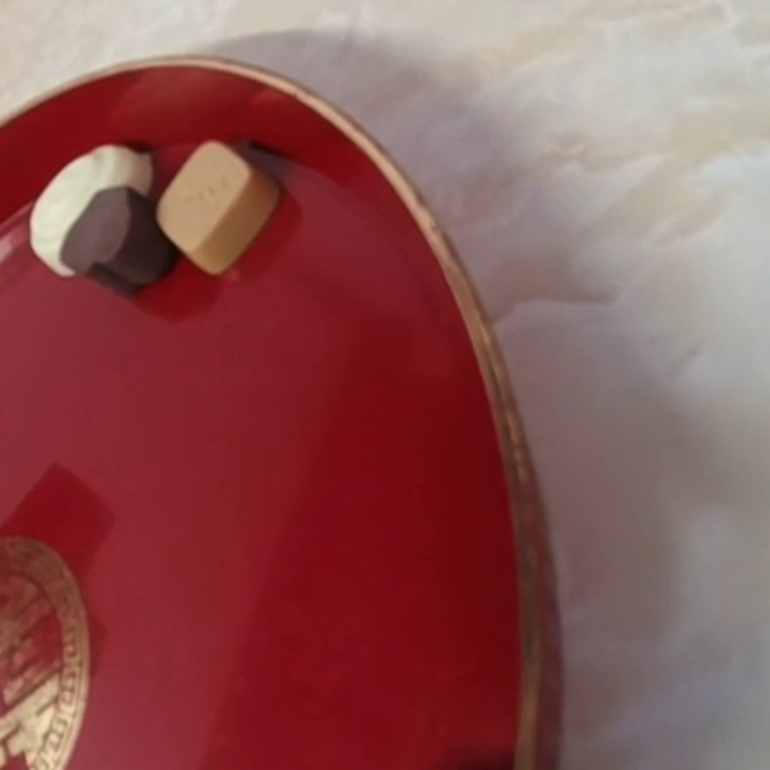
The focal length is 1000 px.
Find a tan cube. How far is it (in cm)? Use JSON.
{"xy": [219, 201], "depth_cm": 21.7}
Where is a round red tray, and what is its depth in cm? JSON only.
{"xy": [93, 568], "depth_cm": 21.7}
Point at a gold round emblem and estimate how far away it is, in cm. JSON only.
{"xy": [4, 653], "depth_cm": 22.6}
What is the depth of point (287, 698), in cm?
17.3
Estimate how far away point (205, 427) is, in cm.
21.0
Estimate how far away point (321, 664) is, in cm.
17.1
